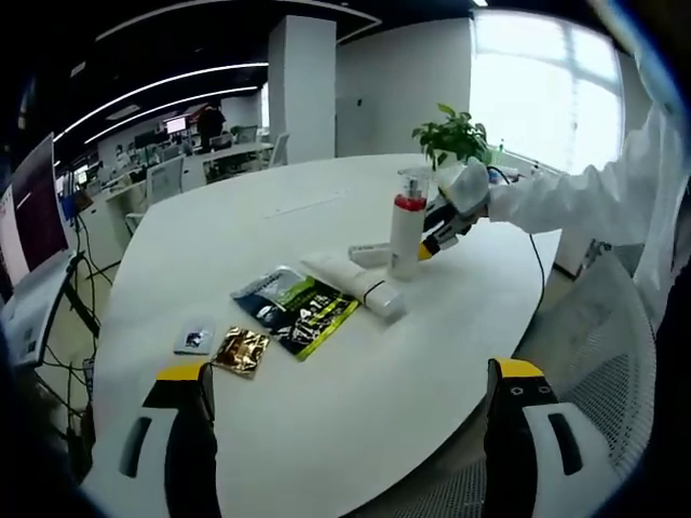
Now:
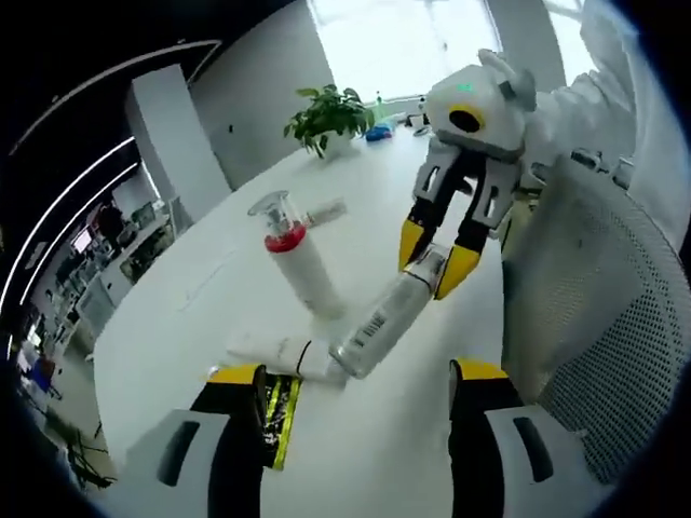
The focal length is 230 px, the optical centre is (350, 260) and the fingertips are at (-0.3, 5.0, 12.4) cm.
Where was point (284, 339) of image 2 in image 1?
[363, 270]
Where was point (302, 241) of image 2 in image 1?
[420, 212]
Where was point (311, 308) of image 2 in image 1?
[392, 261]
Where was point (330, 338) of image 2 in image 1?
[395, 290]
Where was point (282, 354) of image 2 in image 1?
[357, 278]
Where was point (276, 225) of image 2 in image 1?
[411, 190]
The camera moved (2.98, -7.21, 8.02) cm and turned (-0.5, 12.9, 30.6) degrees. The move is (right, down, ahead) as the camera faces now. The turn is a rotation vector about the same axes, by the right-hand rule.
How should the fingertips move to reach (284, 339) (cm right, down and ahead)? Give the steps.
Same point in image 1: (363, 270)
Lens distortion: too large to triangulate
Estimated depth: about 25.3 cm
Right of the camera: about -7.8 cm
Down from the camera: about 9.4 cm
Offset = (right, down, depth) - fingertips = (-7.8, 9.4, 25.3) - (-0.3, 5.0, 12.4) = (-7.5, 4.4, 12.9) cm
Between the fingers? no
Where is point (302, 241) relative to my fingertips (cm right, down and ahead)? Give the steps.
Same point in image 1: (420, 212)
Lens distortion: too large to triangulate
Estimated depth: about 22.7 cm
Right of the camera = (x - centre x) * depth / focal length = (302 - 350) * 22.7 / 230 = -4.7 cm
Down from the camera = (y - centre y) * depth / focal length = (241 - 260) * 22.7 / 230 = -1.9 cm
Offset = (right, down, depth) - fingertips = (-4.7, -1.9, 22.7) - (-0.3, 5.0, 12.4) = (-4.4, -6.9, 10.3) cm
Between the fingers? no
